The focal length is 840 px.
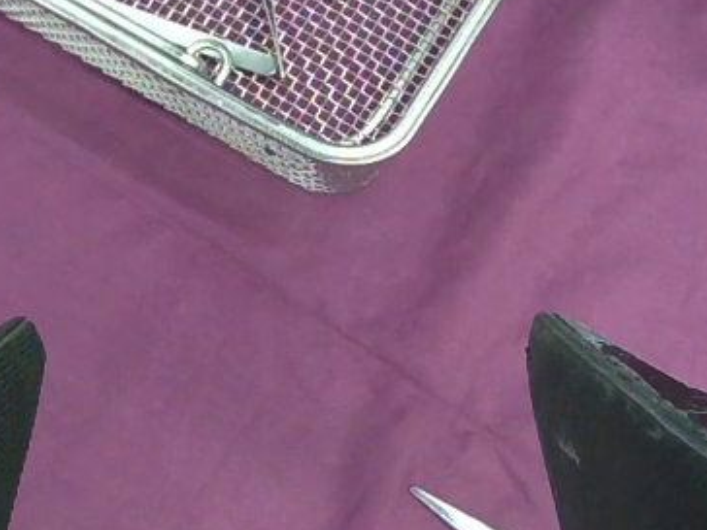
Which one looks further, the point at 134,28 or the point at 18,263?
the point at 18,263

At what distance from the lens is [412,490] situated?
31.8 centimetres

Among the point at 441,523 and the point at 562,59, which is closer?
the point at 441,523

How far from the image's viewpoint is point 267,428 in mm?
319

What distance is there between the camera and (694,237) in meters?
0.35

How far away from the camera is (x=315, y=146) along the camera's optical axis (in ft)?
0.89

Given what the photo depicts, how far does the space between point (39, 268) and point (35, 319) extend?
0.02m

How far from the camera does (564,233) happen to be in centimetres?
34.2

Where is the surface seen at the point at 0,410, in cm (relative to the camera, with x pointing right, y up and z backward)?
(-5.4, -2.2, -12.4)

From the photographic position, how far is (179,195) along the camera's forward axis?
334 mm

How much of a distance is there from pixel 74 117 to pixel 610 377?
278mm

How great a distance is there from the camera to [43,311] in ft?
1.05

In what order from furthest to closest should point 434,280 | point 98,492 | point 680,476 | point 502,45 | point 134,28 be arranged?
point 502,45, point 434,280, point 98,492, point 134,28, point 680,476

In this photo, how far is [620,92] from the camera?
354 millimetres

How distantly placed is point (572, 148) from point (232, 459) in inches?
7.20

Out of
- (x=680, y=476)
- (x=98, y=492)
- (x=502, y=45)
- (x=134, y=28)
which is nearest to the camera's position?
(x=680, y=476)

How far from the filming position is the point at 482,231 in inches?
13.33

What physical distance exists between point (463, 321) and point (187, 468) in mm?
119

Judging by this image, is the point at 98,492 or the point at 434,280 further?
the point at 434,280

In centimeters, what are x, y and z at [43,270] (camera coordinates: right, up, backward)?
(-12.3, -0.2, -32.4)

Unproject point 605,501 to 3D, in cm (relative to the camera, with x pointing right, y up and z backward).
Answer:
(3.3, -3.2, -11.7)

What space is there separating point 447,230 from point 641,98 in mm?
100

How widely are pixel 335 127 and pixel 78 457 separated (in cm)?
16.4
